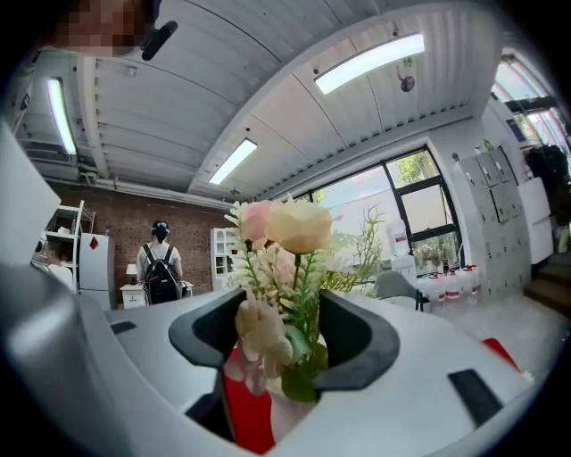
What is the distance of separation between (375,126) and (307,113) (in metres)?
1.21

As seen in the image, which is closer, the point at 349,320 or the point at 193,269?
the point at 349,320

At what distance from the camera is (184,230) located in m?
2.73

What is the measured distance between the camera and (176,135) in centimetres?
145.2

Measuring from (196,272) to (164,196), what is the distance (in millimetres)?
1824

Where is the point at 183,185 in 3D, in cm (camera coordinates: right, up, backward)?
(-233.1, 95.1, -269.4)

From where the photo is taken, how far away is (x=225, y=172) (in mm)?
2074

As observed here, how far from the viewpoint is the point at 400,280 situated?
1045mm

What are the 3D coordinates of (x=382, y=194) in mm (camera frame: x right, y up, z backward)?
(1897, 598, -2189)

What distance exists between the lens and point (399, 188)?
1933 mm

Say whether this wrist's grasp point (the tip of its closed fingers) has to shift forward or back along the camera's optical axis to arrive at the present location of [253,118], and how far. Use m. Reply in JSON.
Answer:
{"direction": "forward", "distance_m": 1.419}

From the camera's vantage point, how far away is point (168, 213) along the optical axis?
2.51 meters

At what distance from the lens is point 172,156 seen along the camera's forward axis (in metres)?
1.82

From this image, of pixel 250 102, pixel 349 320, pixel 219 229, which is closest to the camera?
pixel 349 320

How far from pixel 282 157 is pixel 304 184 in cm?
85.8

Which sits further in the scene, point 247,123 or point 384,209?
point 384,209

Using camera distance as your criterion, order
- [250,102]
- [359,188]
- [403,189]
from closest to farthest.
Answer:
1. [250,102]
2. [403,189]
3. [359,188]

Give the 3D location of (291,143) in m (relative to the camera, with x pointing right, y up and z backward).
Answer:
(0.150, 1.395, -2.076)

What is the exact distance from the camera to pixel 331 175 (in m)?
2.63

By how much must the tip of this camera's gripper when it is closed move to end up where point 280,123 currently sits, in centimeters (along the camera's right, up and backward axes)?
(-1.9, 151.4, -155.8)

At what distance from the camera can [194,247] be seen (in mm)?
2833

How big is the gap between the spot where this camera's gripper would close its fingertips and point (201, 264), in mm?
3454

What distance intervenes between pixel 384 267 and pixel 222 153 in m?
3.52

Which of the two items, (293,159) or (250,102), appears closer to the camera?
(250,102)

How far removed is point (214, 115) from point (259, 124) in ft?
2.04

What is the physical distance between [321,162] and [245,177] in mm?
1687

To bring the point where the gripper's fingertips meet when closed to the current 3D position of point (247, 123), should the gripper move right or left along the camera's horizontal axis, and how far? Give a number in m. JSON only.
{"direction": "left", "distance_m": 0.478}
